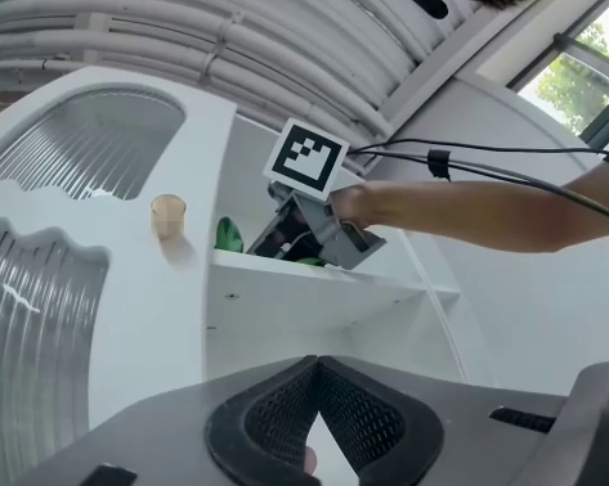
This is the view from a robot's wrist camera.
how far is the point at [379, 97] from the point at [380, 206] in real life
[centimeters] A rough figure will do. About 148 cm.
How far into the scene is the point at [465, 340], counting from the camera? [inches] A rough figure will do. About 17 in.
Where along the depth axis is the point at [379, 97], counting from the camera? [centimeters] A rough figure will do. About 119 cm.
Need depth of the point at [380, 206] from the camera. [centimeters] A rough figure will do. About 23 cm.
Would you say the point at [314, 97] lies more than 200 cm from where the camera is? No.
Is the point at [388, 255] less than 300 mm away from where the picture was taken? No.
